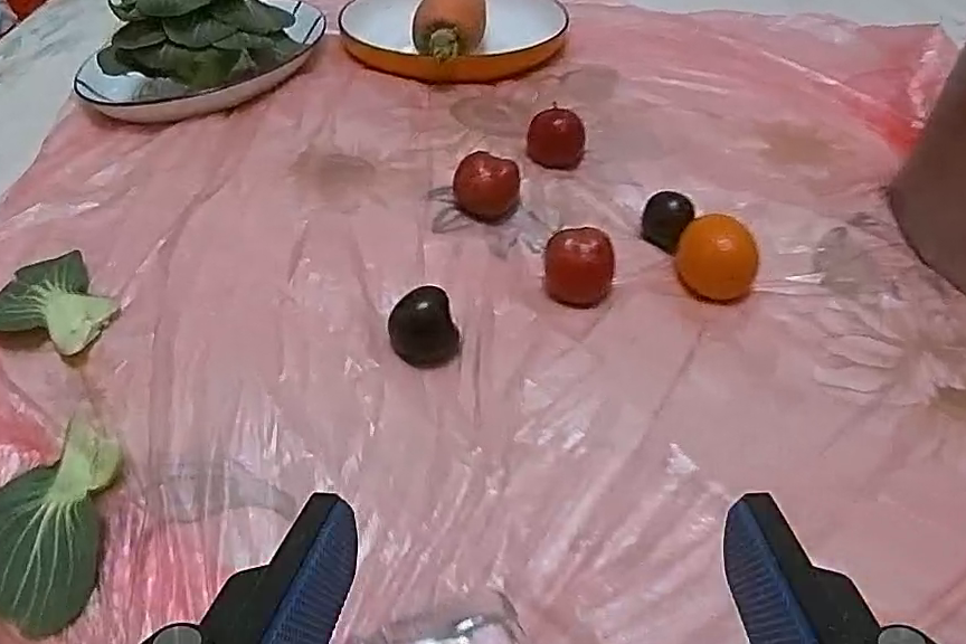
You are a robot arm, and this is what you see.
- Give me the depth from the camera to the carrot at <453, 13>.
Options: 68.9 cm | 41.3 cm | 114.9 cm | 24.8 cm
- 41.3 cm
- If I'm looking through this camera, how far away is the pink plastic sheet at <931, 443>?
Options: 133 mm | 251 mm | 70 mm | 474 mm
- 251 mm
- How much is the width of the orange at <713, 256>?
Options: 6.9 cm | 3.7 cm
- 3.7 cm
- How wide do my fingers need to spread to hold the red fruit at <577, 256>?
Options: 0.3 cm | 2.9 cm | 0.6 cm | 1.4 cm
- 2.9 cm
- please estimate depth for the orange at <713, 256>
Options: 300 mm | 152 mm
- 300 mm
